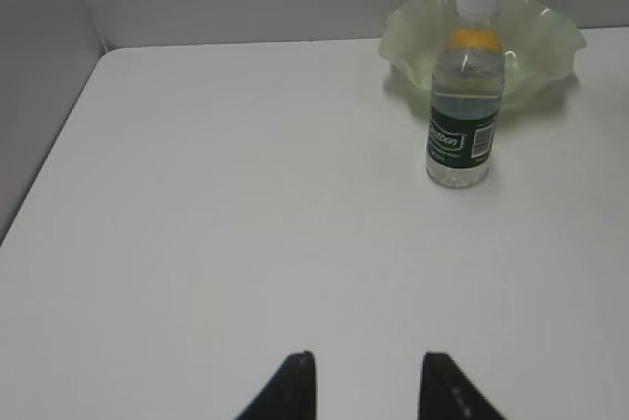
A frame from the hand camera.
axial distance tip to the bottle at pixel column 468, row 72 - 34 centimeters
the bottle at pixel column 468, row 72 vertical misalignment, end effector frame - Up: 5 centimeters
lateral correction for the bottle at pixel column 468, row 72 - Right: 8 centimeters
